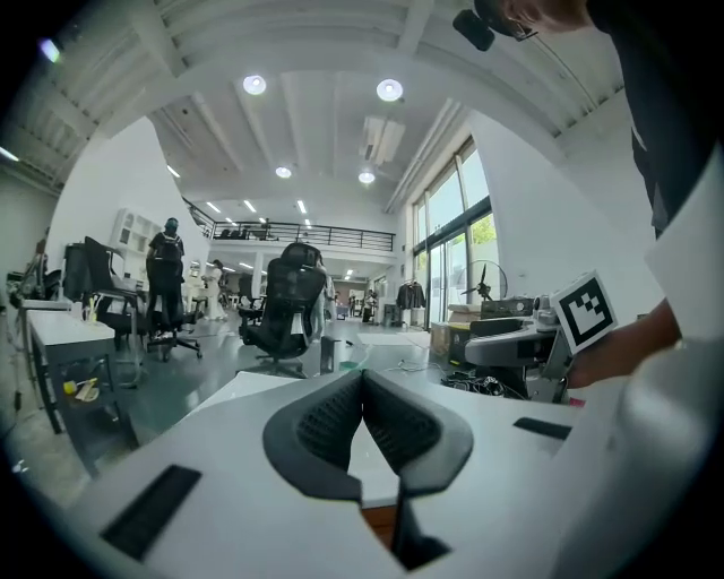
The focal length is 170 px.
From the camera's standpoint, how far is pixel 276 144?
465.8 centimetres

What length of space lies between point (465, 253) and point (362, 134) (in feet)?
15.216

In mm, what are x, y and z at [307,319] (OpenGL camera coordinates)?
(-452, -268, -1394)

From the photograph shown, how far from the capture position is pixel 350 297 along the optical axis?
24.118 ft

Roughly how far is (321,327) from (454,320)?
2463 mm

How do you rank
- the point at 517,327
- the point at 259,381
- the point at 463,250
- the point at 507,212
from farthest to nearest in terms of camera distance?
the point at 463,250 → the point at 507,212 → the point at 259,381 → the point at 517,327

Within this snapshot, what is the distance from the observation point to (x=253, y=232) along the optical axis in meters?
6.139

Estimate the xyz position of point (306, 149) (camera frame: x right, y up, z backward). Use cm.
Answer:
(-198.4, 501.7, -506.4)

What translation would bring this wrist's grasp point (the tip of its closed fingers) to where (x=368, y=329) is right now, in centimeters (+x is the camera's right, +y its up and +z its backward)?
(21.3, -119.7, -489.3)

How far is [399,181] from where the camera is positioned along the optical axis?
5556 millimetres

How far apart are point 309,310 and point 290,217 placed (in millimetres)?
6647

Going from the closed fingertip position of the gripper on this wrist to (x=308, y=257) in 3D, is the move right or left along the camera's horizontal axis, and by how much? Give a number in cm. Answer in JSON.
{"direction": "left", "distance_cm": 41.3}

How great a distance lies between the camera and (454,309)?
3047 mm

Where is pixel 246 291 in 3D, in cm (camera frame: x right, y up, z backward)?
(-248.9, -7.5, -331.4)

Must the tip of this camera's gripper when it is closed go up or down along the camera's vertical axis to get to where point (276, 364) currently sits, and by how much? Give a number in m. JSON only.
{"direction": "down", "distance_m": 0.636}

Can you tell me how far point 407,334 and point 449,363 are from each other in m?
2.297

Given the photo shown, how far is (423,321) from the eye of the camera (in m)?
5.236

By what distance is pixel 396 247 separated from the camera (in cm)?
707.5

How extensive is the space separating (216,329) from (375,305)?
5677mm

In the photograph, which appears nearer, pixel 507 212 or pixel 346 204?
pixel 507 212

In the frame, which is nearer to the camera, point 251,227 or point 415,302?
point 415,302

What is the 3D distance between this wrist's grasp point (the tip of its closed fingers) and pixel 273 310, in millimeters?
1238

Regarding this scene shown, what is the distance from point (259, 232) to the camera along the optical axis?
20.592 ft

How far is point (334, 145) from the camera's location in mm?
4821

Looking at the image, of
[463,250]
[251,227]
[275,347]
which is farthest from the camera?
[251,227]

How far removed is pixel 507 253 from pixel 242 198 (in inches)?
338.57
